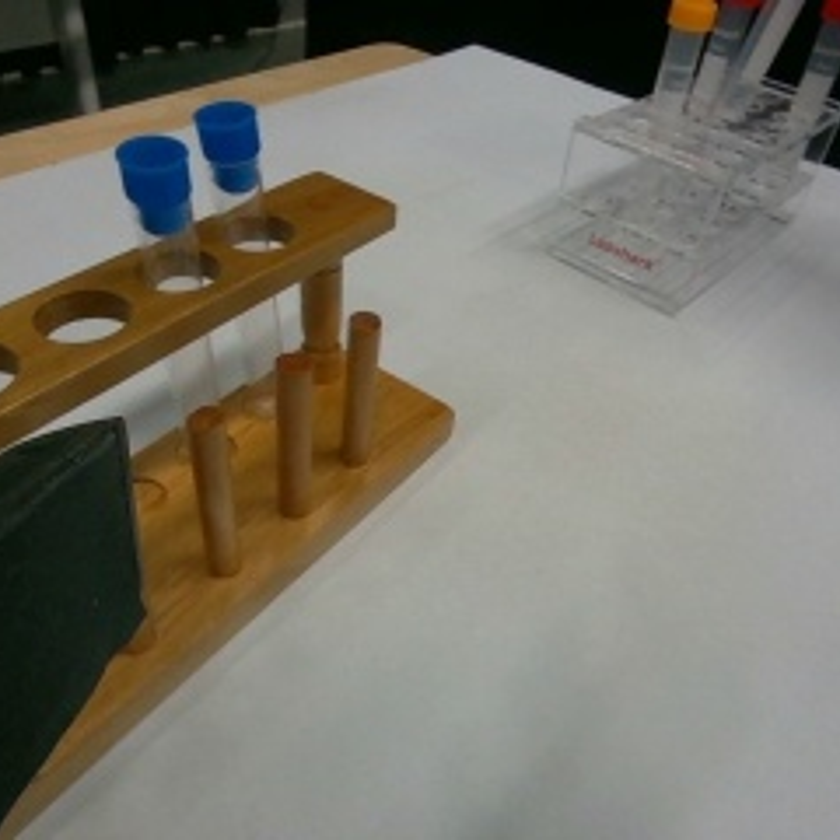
I need the width of the blue cap seen at (152, 155).
1.4 centimeters.
Please estimate the real-world length of the blue cap seen at (152, 155), taking its longest visible dimension.
2.2 centimeters.
